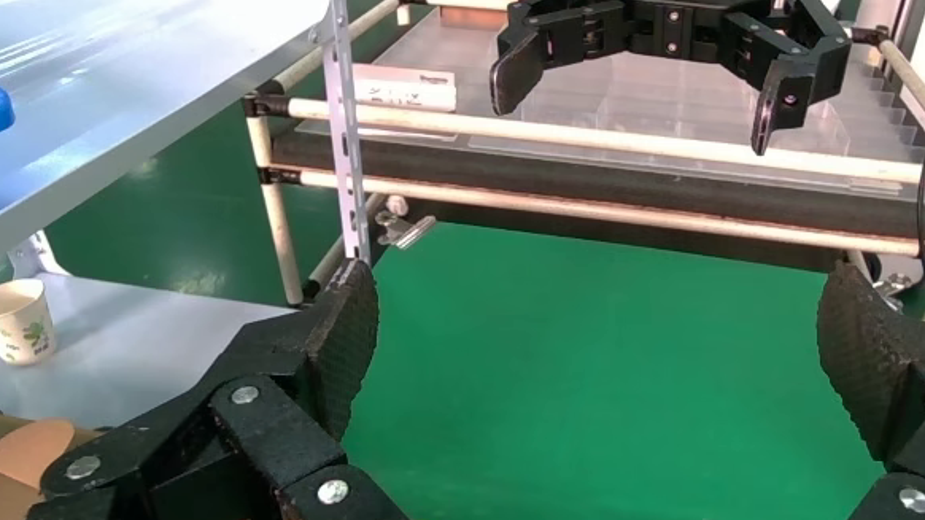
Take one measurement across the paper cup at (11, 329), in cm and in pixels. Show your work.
True size ≈ 9.1 cm
Edge pixels: (0, 285), (20, 362)
Size in the image = sqrt((20 - 0)^2 + (362 - 285)^2) = 80 px
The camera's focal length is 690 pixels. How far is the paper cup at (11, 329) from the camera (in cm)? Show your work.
Depth = focal length * true size / size in the image = 690 * 9.1 / 80 = 78.5 cm
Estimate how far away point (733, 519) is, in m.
0.525
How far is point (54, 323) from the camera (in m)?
0.853
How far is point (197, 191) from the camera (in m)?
2.502
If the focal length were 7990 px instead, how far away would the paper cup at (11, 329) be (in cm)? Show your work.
Depth = focal length * true size / size in the image = 7990 * 9.1 / 80 = 908.9 cm
